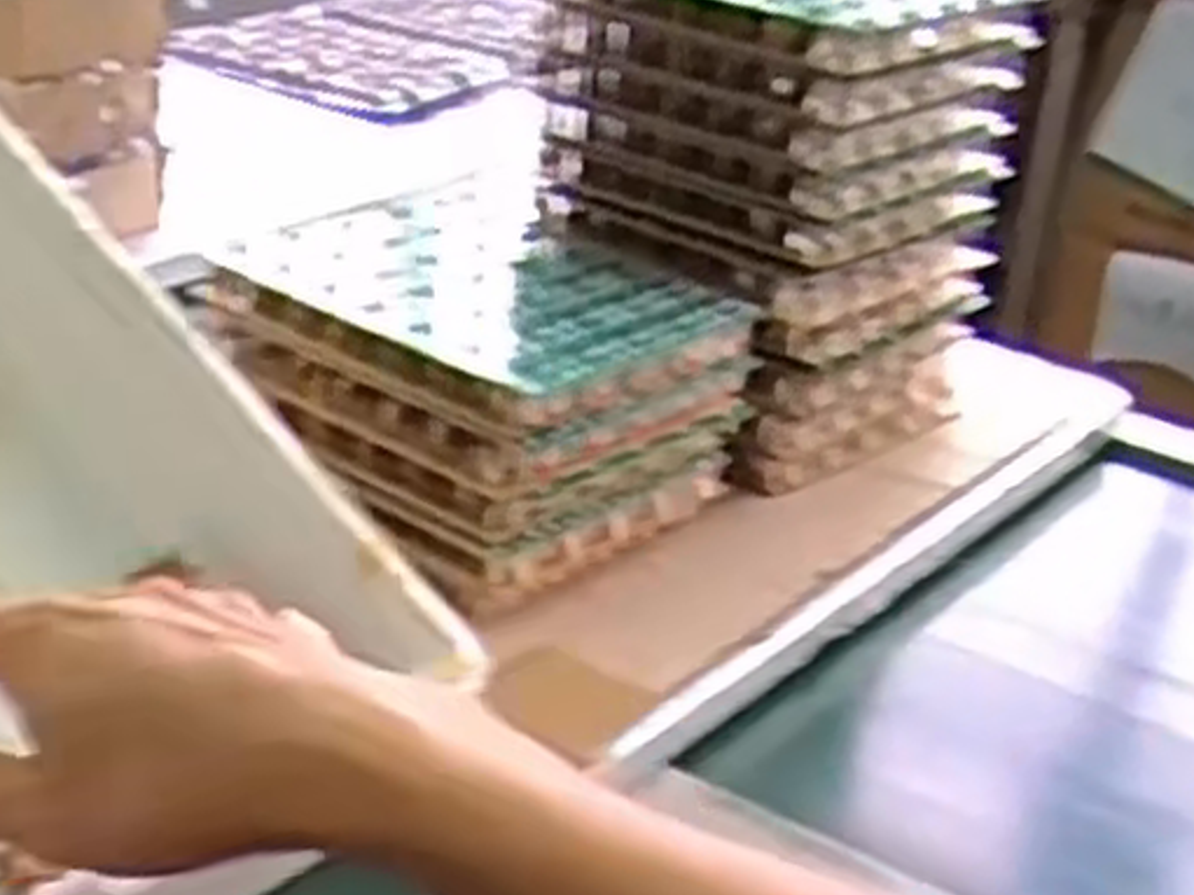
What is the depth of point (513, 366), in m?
0.658
